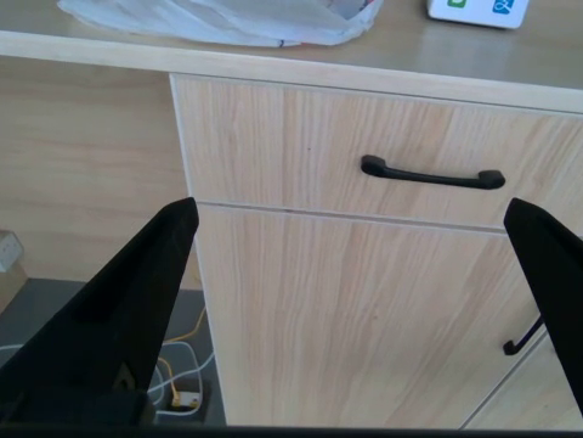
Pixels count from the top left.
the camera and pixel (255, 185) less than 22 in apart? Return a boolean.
true
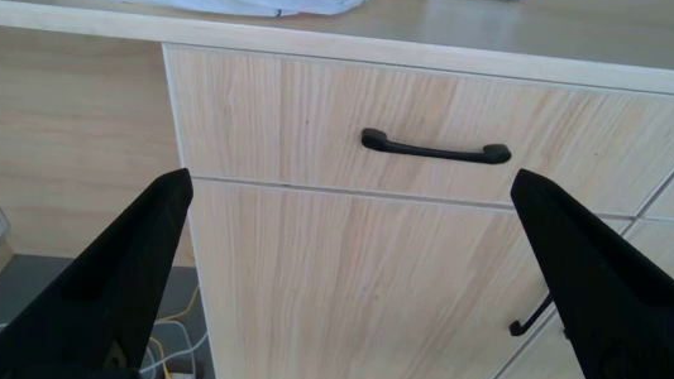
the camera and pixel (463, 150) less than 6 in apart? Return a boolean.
false
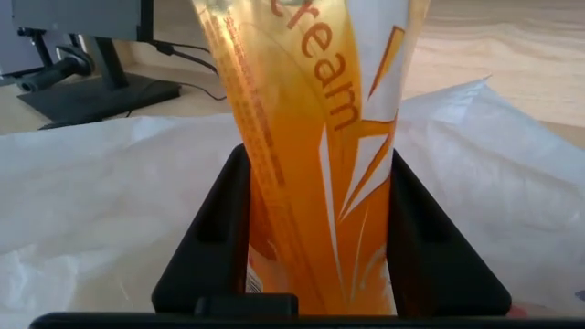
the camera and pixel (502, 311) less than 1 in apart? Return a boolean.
false
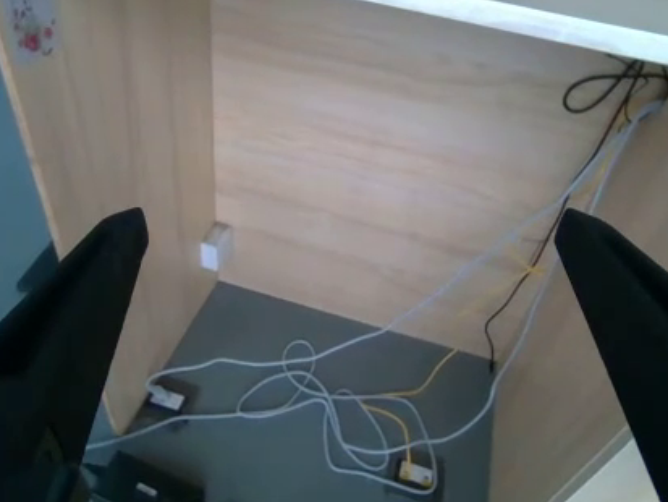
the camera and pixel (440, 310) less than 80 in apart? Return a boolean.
true
